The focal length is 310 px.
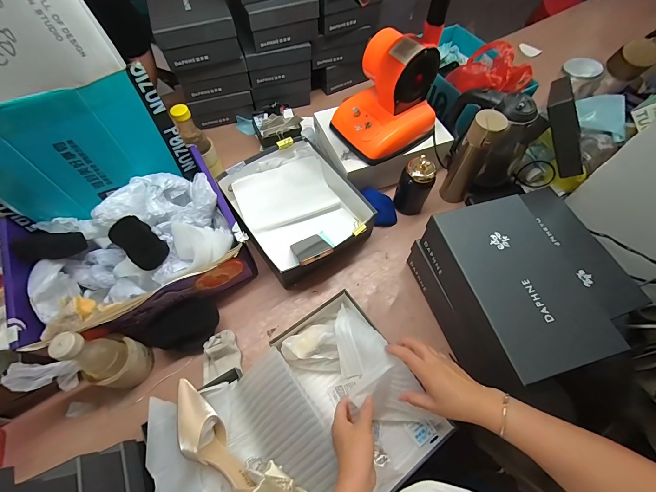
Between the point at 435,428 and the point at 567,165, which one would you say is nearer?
the point at 435,428

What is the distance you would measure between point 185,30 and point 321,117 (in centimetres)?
36.4

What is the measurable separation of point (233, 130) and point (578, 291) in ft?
3.101

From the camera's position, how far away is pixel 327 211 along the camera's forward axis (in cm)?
80.1

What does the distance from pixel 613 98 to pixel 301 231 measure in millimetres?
862

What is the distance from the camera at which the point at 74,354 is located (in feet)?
1.540

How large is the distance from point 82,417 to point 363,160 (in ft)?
2.522

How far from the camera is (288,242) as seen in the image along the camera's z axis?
2.486 feet

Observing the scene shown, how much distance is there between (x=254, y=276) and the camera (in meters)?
0.705

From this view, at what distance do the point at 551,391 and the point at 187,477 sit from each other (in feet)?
3.178

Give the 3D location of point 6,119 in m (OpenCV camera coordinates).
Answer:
(-0.520, -0.205, 0.497)

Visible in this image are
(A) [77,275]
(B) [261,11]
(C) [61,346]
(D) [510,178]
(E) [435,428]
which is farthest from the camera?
(D) [510,178]

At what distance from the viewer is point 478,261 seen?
1.698 feet

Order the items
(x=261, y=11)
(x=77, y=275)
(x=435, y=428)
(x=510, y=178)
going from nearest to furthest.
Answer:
(x=435, y=428)
(x=77, y=275)
(x=261, y=11)
(x=510, y=178)

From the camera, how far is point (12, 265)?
579 millimetres

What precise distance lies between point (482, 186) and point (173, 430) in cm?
86.3

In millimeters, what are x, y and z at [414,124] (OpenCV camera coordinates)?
(199, -282, 710)

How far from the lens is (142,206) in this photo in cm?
63.6

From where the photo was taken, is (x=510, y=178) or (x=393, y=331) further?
(x=510, y=178)

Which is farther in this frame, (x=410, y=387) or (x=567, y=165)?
(x=567, y=165)

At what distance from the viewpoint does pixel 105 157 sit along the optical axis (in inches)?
23.82

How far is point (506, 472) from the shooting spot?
2.464 feet

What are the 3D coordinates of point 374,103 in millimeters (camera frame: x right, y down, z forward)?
(107, -326, 704)
